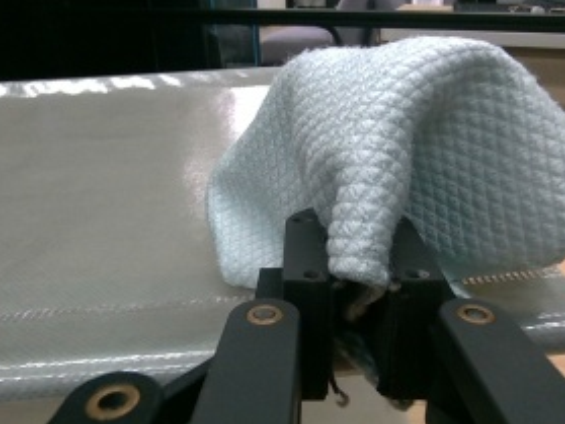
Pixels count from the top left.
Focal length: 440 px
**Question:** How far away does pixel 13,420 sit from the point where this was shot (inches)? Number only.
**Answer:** 12.3

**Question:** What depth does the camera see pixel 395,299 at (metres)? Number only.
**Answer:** 0.077

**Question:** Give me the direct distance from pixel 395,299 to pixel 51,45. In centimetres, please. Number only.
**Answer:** 161.2

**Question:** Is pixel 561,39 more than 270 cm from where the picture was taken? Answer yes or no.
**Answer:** no

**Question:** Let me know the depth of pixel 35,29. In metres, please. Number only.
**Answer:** 1.374

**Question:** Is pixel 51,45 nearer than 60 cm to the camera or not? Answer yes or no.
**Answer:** no

